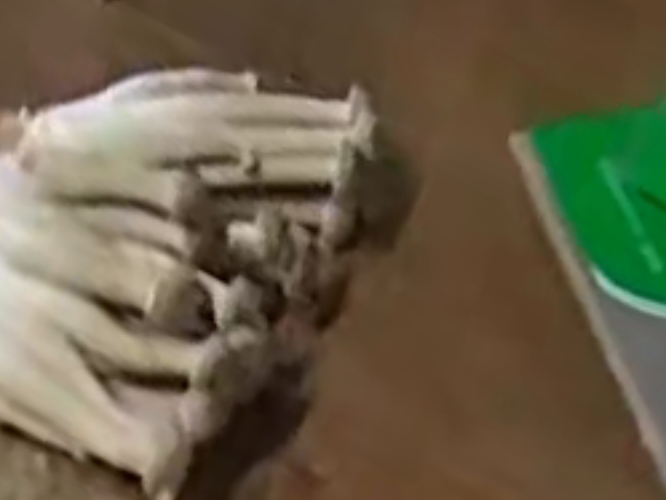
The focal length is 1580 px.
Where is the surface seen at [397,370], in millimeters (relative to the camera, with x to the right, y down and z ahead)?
(25, 47, 632)

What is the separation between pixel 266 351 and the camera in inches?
22.63

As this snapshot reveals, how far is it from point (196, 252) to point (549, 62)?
358 mm

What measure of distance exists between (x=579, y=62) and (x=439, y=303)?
0.868ft

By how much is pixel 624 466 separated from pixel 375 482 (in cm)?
9.2

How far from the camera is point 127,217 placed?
588mm

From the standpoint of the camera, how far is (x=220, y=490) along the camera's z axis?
0.59m

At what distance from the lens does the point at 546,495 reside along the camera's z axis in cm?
59.3

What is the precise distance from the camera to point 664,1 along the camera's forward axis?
83.0 centimetres

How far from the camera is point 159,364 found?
569 mm

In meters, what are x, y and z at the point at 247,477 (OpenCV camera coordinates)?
(-0.032, 0.085, 0.596)

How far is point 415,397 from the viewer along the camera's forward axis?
0.63m

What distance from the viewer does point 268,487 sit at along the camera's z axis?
23.33 inches

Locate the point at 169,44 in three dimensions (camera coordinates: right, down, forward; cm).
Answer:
(-8.1, -10.2, 77.9)

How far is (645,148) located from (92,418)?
26.6 centimetres

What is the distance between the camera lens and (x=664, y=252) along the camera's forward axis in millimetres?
669
